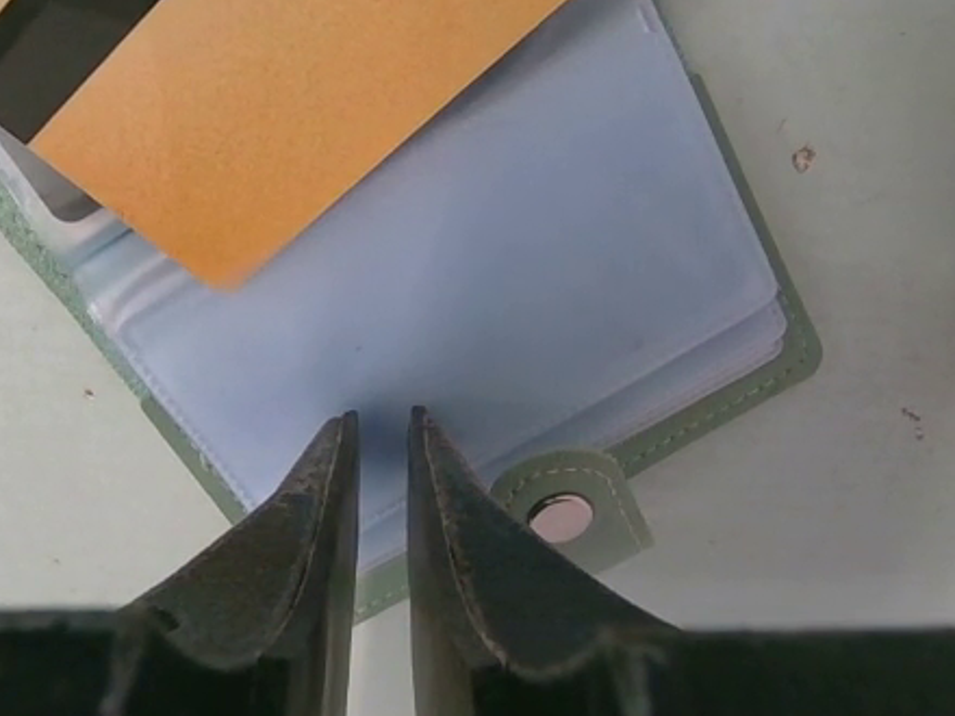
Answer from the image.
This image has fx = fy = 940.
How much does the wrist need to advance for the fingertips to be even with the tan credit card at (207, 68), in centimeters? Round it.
approx. 2cm
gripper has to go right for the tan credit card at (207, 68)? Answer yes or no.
no
